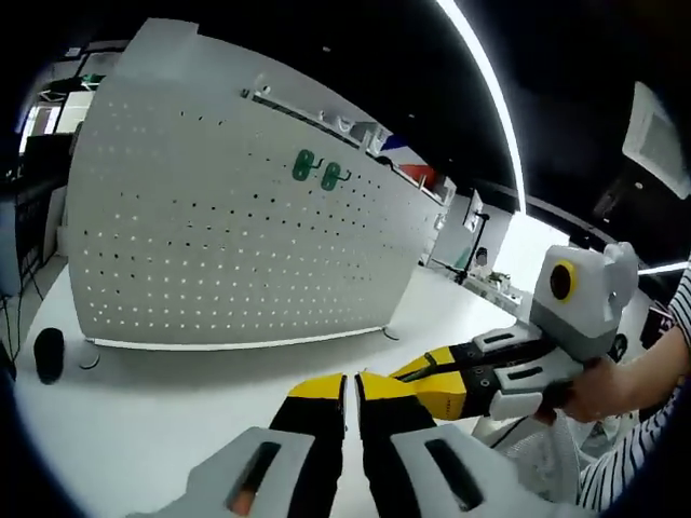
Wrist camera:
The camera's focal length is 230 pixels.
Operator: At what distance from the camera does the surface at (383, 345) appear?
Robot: 536 millimetres.
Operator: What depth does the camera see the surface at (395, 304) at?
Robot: 607 millimetres.
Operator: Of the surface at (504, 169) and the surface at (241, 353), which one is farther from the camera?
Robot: The surface at (504, 169).
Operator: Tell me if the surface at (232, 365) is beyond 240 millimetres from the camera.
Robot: Yep.
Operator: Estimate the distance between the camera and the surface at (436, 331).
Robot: 721 millimetres.
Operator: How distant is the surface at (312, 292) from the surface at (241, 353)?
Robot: 168 millimetres.
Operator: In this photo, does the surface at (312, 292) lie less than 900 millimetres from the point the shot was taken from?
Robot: Yep.
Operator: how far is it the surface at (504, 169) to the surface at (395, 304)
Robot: 4241 millimetres.
